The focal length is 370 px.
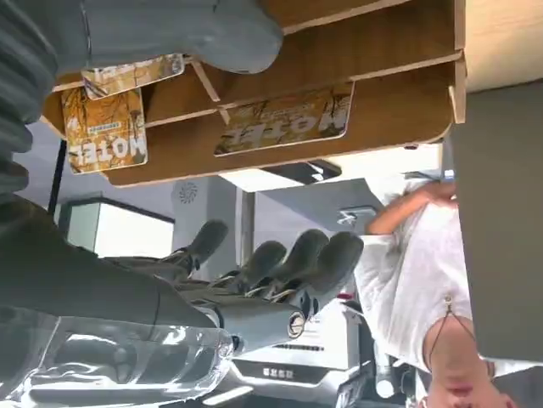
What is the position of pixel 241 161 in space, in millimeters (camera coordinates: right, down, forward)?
(-14, -20, 175)

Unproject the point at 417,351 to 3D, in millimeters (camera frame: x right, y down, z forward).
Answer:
(344, 348, 855)

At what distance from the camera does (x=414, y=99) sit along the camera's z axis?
0.161 metres

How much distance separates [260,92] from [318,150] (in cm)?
3.6

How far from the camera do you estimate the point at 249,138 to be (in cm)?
13.7

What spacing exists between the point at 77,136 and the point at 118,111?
0.030m

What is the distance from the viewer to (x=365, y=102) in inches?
6.61

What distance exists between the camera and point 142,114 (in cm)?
17.2

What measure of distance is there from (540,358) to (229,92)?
233mm

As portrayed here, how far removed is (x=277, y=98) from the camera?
0.150 metres

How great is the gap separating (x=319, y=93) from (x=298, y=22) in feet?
0.100

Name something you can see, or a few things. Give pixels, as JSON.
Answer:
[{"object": "rack", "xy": [391, 51]}]

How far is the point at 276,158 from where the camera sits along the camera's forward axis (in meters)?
0.167

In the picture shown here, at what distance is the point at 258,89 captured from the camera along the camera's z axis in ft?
0.495

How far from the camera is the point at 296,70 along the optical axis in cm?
14.7
